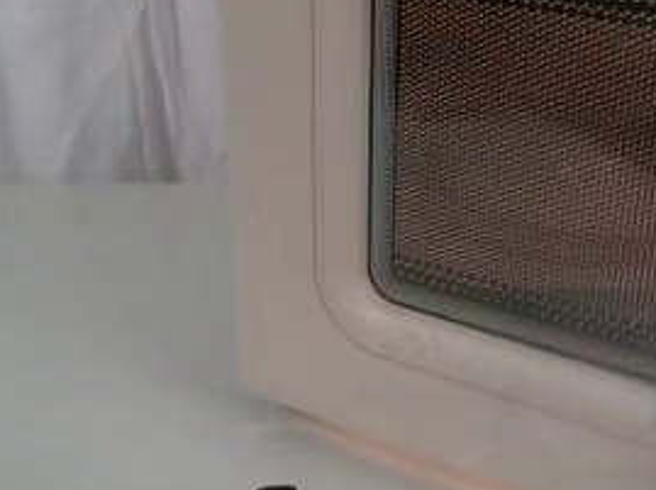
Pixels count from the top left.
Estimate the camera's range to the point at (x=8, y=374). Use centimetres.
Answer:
45.4 centimetres
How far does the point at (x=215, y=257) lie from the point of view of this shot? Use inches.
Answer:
21.7 inches
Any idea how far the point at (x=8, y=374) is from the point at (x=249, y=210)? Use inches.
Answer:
6.5 inches
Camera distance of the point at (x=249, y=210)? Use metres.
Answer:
0.359 metres
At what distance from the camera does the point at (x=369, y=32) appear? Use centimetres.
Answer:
32.6 centimetres
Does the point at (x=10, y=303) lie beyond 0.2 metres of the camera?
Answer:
yes
